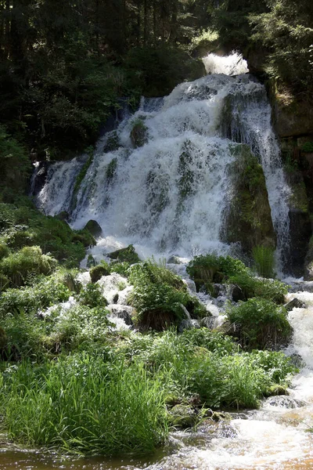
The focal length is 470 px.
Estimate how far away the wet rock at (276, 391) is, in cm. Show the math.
Opposite edges: (264, 393), (288, 392)
True size ≈ 32.7 cm
Apparent size = √((288 - 264)² + (393 - 392)²) = 24 px
Distance = focal length · true size / apparent size = 470 · 32.7 / 24 = 640.4 cm
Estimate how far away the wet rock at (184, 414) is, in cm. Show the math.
Opposite edges: (169, 416), (197, 416)
True size ≈ 30.4 cm
Apparent size = 197 - 169 = 28 px
Distance = focal length · true size / apparent size = 470 · 30.4 / 28 = 510.3 cm
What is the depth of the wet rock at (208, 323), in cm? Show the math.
Opposite edges: (200, 322), (214, 322)
True size ≈ 28.5 cm
Apparent size = 214 - 200 = 14 px
Distance = focal length · true size / apparent size = 470 · 28.5 / 14 = 956.8 cm
